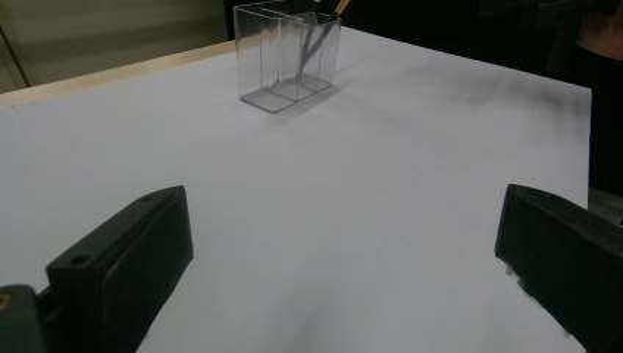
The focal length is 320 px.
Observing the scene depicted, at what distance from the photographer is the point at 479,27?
79.4 cm

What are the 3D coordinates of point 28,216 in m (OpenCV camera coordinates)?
(-0.194, 0.028, 0.216)

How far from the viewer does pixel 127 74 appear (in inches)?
18.17

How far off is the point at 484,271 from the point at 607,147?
3.164ft

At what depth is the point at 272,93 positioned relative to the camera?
0.361m

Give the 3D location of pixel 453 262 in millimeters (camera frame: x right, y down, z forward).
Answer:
(98, 59, 220)

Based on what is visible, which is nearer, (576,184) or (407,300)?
(407,300)

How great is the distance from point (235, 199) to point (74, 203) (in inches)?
4.52

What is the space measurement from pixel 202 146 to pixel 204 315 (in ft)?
0.560

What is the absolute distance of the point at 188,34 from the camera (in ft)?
5.458

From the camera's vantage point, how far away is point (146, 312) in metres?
0.067

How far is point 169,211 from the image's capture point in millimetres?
76

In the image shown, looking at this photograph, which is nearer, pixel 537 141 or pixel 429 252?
pixel 429 252

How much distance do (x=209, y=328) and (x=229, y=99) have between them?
0.279m

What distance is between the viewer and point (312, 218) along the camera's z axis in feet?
0.788

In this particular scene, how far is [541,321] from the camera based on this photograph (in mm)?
191

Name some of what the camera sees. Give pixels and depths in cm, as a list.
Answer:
- organizer [290, 59]: 34.4 cm

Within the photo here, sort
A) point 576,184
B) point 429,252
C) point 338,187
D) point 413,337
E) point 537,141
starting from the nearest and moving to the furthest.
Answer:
point 413,337 < point 429,252 < point 338,187 < point 576,184 < point 537,141
